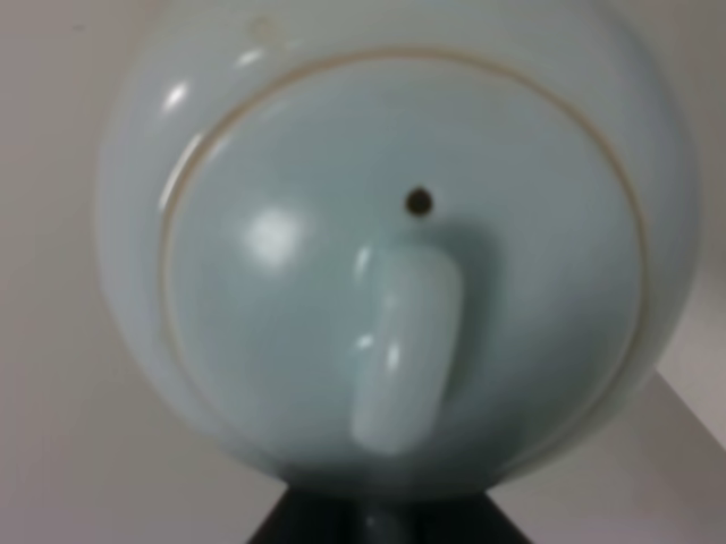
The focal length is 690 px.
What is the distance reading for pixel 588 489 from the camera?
0.926 ft

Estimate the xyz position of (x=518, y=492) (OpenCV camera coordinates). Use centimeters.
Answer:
(6.1, 8.8, 28.2)

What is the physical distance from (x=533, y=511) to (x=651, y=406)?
66 mm

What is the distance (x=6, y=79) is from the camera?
0.251 m

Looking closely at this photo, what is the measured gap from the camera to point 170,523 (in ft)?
0.866

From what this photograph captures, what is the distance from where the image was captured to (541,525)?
0.916 feet

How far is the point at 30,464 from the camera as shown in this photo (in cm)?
26.6

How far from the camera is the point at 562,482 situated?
28.3cm

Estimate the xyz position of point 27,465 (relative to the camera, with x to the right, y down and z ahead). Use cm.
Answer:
(-13.1, 7.2, 26.6)

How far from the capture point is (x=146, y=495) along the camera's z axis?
26.5 centimetres

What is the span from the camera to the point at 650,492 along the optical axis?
282mm

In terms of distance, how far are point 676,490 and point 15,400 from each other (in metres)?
0.265

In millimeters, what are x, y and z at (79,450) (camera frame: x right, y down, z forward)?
(-111, 67, 267)

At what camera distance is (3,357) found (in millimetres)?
271
